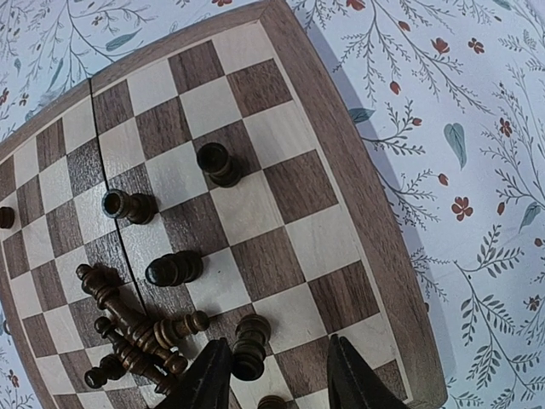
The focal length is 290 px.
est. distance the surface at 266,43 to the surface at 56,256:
18.9 cm
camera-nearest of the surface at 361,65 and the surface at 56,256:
the surface at 56,256
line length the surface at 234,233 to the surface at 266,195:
2.5 cm
